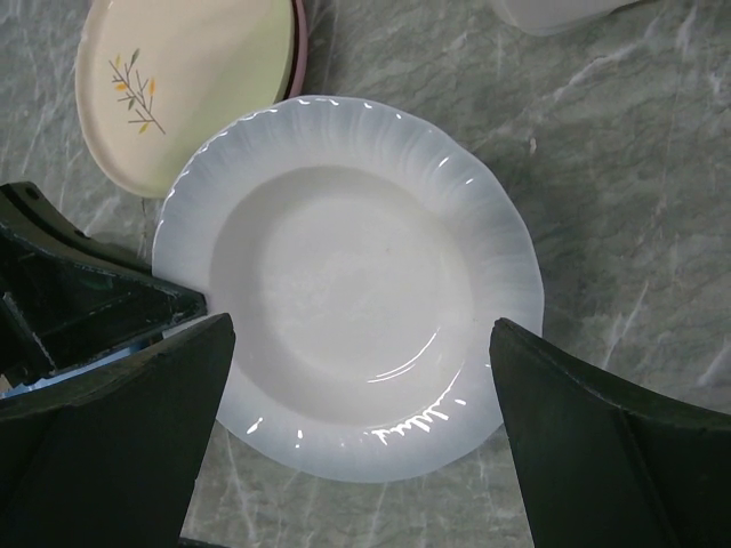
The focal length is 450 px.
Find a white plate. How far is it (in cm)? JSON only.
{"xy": [354, 285], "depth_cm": 26.4}
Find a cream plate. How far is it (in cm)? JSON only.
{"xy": [183, 86], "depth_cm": 33.2}
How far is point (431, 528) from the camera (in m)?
0.292
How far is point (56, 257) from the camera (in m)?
0.222
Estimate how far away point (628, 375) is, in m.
0.243
